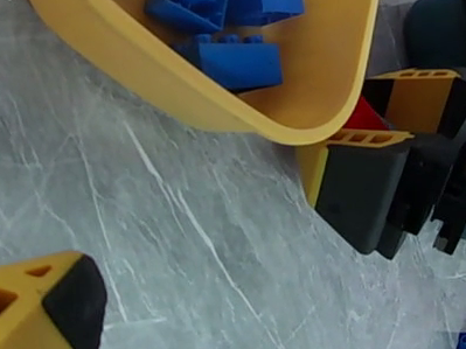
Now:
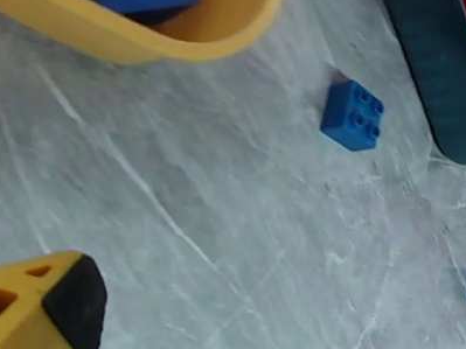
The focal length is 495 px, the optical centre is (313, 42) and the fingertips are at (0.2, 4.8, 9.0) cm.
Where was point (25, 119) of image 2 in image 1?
[108, 171]
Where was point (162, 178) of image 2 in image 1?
[224, 235]
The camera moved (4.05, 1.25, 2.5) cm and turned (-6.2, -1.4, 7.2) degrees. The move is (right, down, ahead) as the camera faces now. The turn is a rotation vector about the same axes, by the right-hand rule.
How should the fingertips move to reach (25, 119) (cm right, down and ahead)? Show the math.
Match in image 1: (108, 171)
Lens distortion: too large to triangulate
Depth by eye ≈ 16.6 cm
Right of the camera ≈ -11.3 cm
Down from the camera ≈ 3.0 cm
Offset = (right, down, depth) − fingertips = (-11.3, 3.0, 16.6) − (0.2, 4.8, 9.0) = (-11.5, -1.8, 7.6) cm
Between the fingers? no
